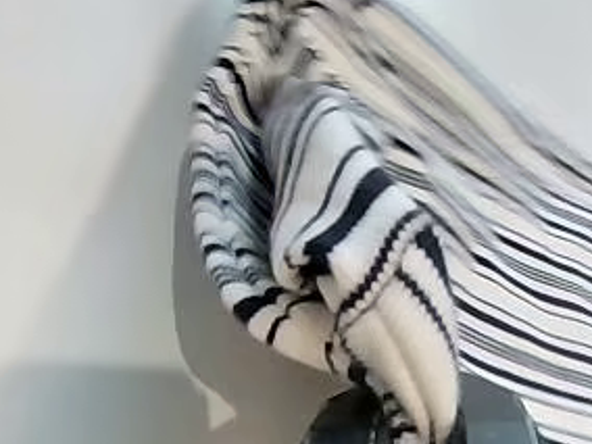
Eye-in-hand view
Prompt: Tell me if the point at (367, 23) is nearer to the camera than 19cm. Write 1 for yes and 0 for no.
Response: 0

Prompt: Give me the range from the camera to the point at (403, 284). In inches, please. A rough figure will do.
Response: 3in

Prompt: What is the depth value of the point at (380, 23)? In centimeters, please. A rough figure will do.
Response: 25cm

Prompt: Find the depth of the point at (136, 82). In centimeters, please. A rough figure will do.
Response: 21cm

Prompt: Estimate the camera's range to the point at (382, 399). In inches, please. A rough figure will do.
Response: 3in

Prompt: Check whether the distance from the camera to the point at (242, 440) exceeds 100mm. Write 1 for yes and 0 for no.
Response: 1

